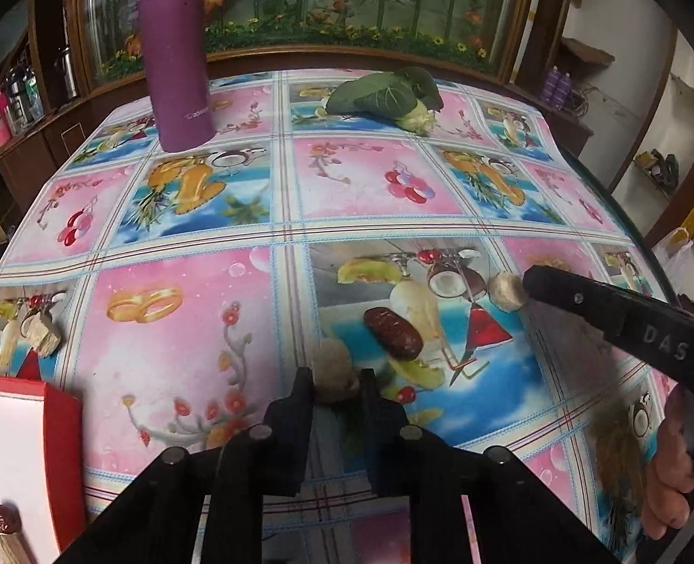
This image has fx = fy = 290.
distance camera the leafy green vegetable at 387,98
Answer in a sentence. The leafy green vegetable at 387,98 sits about 282 millimeters away.
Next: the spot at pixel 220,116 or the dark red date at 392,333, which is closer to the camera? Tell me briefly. The dark red date at 392,333, I think.
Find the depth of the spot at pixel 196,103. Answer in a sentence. I'd estimate 217 millimeters.
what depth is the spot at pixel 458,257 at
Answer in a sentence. I'd say 184 millimeters.
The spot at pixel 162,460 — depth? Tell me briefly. About 58 millimeters.
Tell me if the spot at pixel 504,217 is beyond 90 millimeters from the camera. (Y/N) Y
